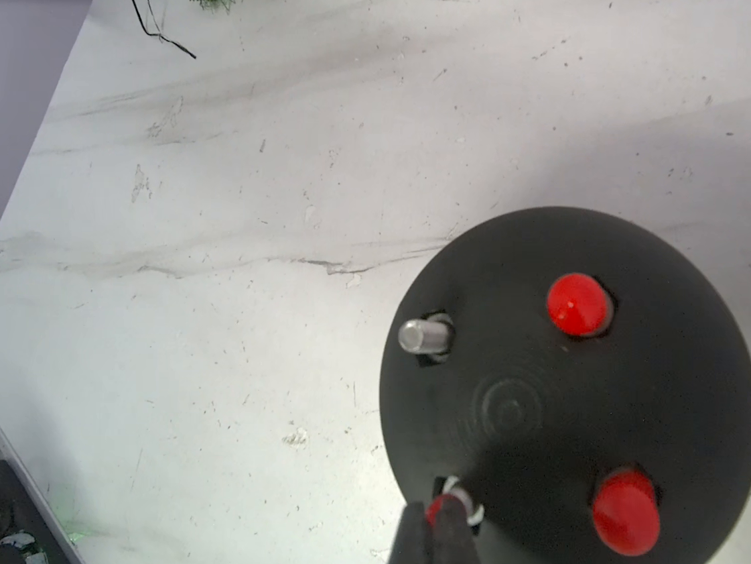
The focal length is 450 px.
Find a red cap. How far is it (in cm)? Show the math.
Pixel: (626, 512)
Opposite edges: (593, 519), (656, 507)
Size in pixels = √((656 - 593)² + (519 - 507)²) = 64 px
Physical size ≈ 1.2 cm
Distance = focal length · physical size / size in pixels = 450 · 1.2 / 64 = 8.4 cm
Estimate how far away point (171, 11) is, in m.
0.38
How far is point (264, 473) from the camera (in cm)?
27.5
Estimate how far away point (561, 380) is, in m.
0.10
